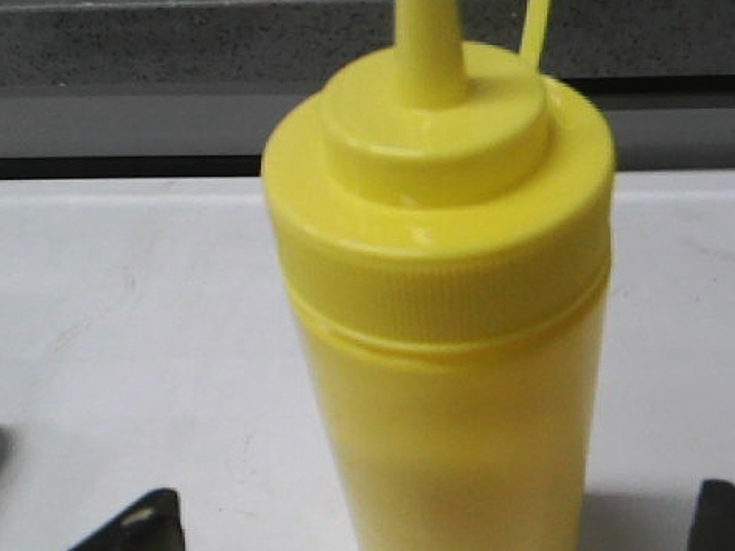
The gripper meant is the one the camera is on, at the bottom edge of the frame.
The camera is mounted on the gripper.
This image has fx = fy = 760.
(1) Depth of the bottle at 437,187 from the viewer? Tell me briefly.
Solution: That's 0.113 m.
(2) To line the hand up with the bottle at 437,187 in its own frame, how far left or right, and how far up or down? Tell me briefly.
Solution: Move 0.003 m to the left and 0.051 m up.
